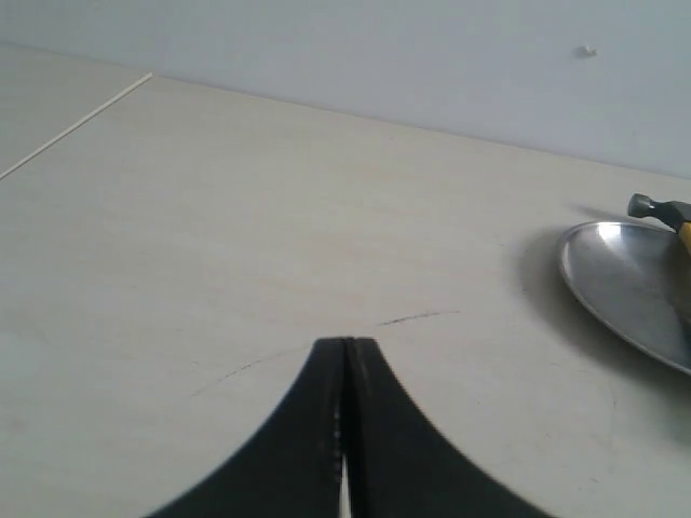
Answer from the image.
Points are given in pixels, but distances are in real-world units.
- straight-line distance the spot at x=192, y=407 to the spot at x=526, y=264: 30.1cm.
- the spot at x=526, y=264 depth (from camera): 46.3cm.
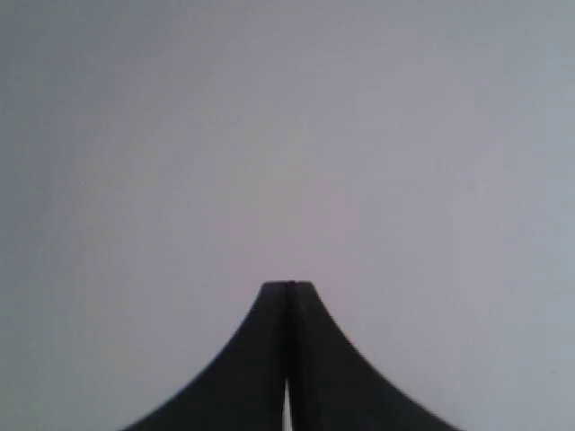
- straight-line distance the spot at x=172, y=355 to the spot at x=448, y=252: 32.0cm.
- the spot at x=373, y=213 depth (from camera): 48.1cm.
